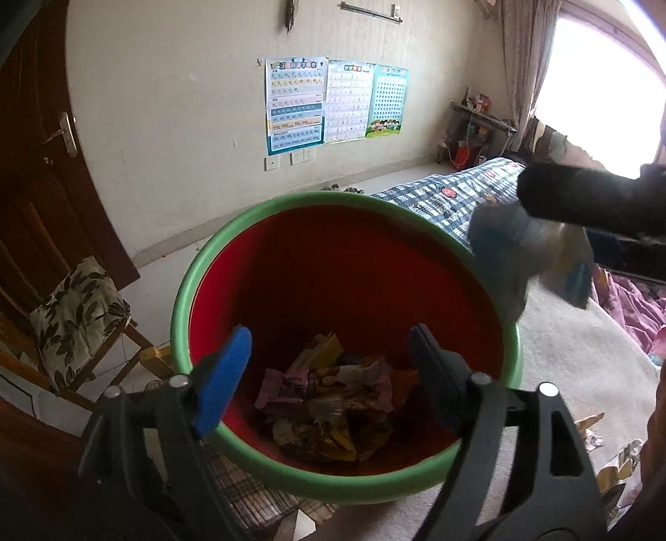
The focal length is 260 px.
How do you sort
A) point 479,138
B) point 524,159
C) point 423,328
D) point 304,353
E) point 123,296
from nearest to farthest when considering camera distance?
1. point 423,328
2. point 304,353
3. point 123,296
4. point 524,159
5. point 479,138

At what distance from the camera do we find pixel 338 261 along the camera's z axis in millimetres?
261

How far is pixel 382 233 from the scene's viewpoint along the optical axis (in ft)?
0.781

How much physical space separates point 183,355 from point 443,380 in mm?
131

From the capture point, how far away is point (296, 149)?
1.438 metres

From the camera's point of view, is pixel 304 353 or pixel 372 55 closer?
pixel 304 353

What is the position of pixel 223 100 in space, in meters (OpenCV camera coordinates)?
(-0.526, -0.776, 0.976)

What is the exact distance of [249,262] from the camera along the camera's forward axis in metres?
0.212

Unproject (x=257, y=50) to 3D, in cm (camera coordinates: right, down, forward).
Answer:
(-36.4, -101.8, 88.3)

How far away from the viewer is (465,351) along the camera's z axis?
18.0cm

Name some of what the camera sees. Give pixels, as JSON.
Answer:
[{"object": "dark sleeve", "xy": [590, 195]}, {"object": "leaf-print cushion", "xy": [79, 325]}]

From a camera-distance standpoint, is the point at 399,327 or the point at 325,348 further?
the point at 325,348

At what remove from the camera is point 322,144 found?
1.527m

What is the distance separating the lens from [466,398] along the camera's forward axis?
0.208 feet

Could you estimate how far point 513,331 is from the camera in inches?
5.36

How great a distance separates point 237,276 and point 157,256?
1406 millimetres

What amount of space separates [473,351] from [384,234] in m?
0.132

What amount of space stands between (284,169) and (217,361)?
1.540m
